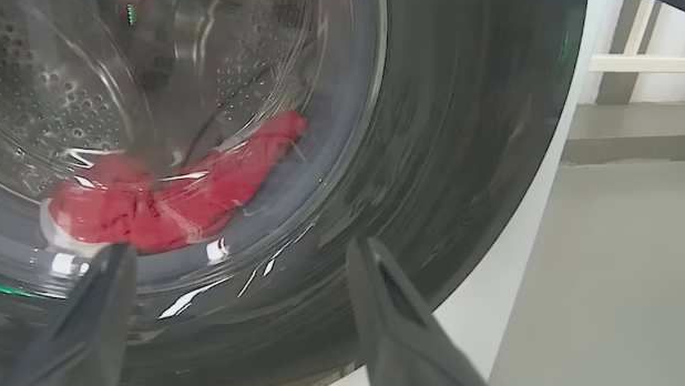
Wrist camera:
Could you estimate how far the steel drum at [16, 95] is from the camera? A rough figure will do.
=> 34 cm
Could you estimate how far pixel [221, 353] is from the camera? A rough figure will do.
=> 35 cm
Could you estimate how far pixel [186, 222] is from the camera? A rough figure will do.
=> 38 cm
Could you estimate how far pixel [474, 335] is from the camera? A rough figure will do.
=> 47 cm
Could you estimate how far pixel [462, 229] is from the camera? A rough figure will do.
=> 35 cm
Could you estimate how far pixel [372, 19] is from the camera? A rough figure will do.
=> 32 cm
